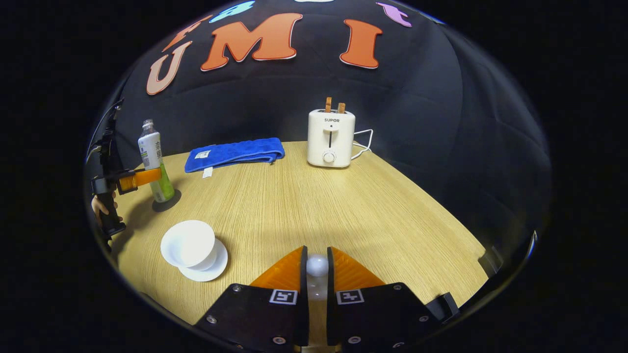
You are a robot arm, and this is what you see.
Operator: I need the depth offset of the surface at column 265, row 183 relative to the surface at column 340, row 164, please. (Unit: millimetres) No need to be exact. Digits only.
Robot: -80
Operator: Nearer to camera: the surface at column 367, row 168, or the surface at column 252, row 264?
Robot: surface at column 252, row 264
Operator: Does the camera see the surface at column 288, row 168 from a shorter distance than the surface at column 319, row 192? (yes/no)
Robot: no
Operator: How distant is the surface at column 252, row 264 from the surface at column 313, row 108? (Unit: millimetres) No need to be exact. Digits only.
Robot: 622
